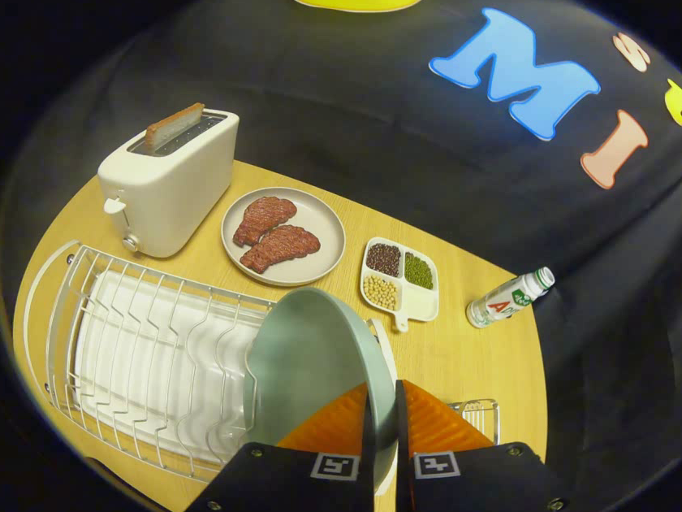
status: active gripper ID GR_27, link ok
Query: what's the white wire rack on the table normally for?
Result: holding dishes while they dry
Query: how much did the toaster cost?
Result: Can't tell the toaster's price from a photo.
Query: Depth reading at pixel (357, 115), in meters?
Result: Somewhere near 0.461 m.
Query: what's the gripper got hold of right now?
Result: a pale green plate
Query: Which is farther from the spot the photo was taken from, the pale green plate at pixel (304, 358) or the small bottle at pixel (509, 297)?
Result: Farther: the small bottle
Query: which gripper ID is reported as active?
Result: GR_27
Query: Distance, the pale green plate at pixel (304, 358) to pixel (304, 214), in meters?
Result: Looks like 0.328 m.
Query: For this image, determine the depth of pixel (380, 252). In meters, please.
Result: 0.477 m or so.
